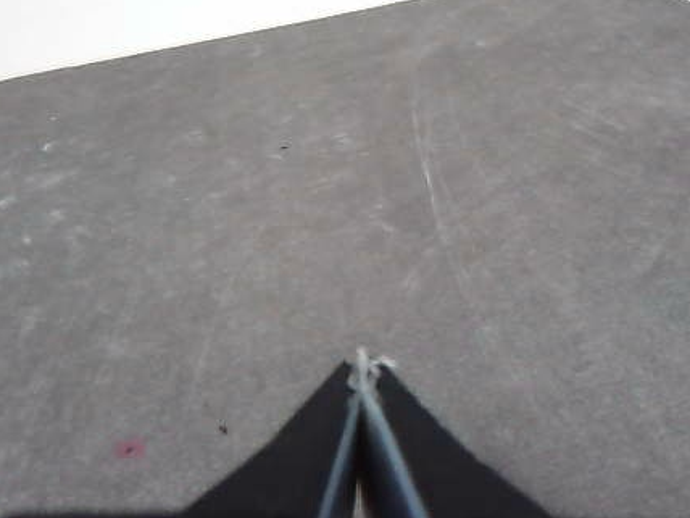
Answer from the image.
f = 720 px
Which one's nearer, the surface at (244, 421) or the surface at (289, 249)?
The surface at (244, 421).
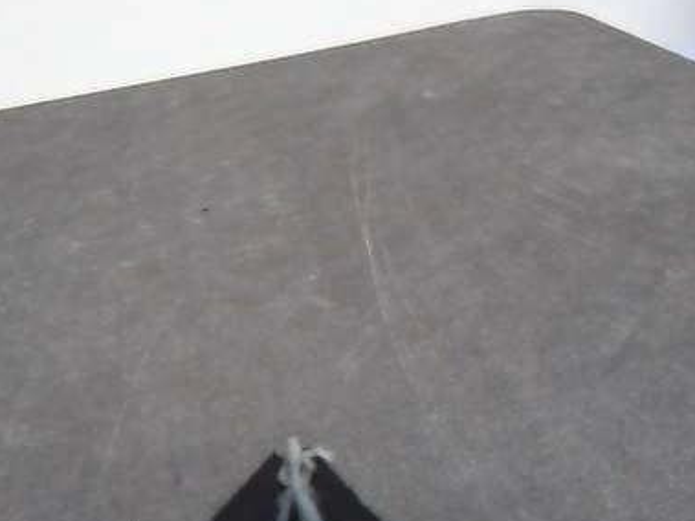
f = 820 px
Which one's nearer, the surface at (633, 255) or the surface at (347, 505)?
The surface at (347, 505).
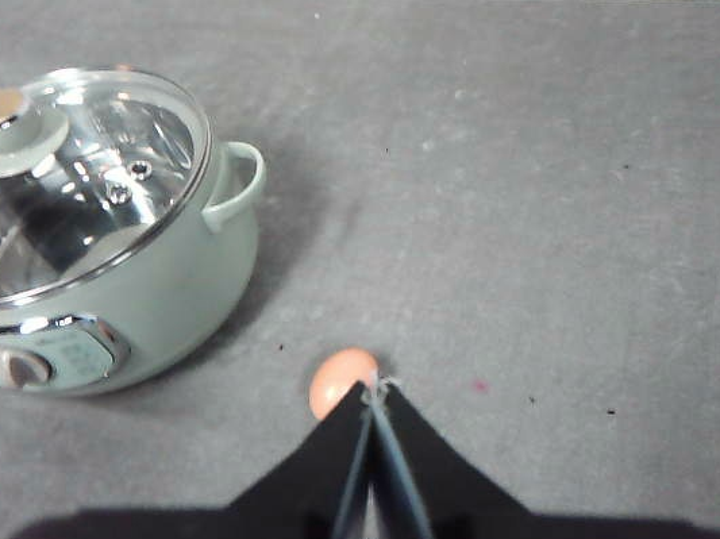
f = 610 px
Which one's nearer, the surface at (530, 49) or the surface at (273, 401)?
The surface at (273, 401).
